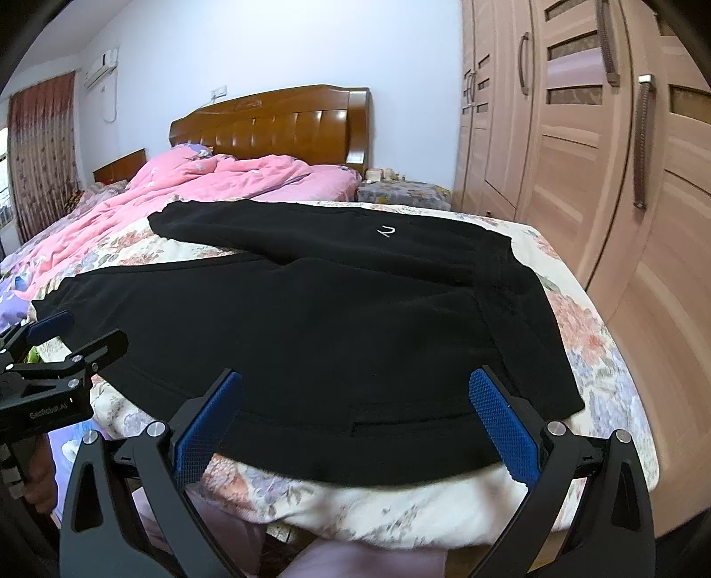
What's the depth to the small white logo located at <385, 231>? Tell me briefly.
Around 0.458 m.
What's the depth to pixel <189, 146>? Tell me briefly.
Around 1.567 m.
What's the depth to pixel <574, 267>? Tell me briefly.
Around 0.376 m.
What's the depth to pixel <364, 383>? Tell me briefly.
Around 0.217 m.
What's the depth to pixel <335, 379>? Tell me briefly.
Around 0.221 m.
What's the depth to pixel <447, 209>? Tell me briefly.
Around 1.460 m.
Work out how far pixel <517, 253> is from the camera's viewpoint. Tell me briefly.
0.419 m from the camera.
How far would I have to move to get from the small white logo located at <385, 231> to pixel <517, 253> in a straight line? Answer in a sentence.
I'd say 0.239 m.
